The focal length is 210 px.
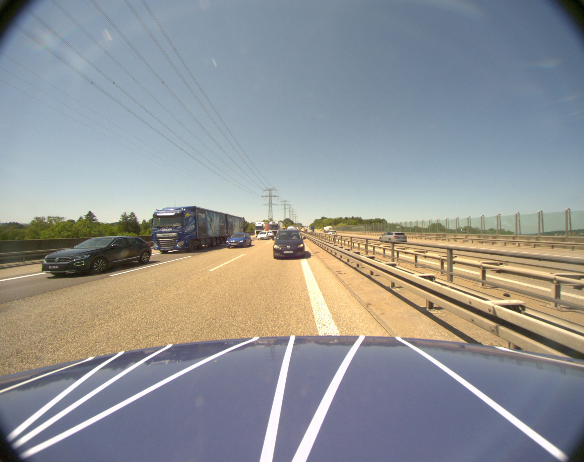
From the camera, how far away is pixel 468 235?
27.9 m

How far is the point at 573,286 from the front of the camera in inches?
129

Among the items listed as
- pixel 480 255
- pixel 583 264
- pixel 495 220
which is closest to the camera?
pixel 583 264

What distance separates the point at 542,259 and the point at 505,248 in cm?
972

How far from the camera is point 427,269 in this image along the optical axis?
801 cm

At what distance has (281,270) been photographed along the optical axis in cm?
865

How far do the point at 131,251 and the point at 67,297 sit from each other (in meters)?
4.68

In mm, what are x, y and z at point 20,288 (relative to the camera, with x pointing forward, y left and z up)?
(6918, 9194, -1872)

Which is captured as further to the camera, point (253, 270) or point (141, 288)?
point (253, 270)

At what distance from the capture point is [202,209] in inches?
765

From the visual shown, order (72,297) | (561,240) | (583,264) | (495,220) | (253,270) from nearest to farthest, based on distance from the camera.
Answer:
1. (72,297)
2. (253,270)
3. (583,264)
4. (561,240)
5. (495,220)

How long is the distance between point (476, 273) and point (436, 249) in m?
15.2

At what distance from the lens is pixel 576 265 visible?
10.1m

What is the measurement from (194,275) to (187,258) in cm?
613

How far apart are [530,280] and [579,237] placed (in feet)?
75.8

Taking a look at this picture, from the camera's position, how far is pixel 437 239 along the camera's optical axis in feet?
107

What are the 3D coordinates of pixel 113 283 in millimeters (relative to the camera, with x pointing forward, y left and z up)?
(7277, 6366, -1773)

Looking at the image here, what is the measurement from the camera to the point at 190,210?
17470mm

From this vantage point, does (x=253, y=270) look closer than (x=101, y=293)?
No

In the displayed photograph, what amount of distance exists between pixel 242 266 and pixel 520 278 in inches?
356

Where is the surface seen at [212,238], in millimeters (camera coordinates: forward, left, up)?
(21623, 8493, -579)

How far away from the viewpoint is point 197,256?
14.6 metres
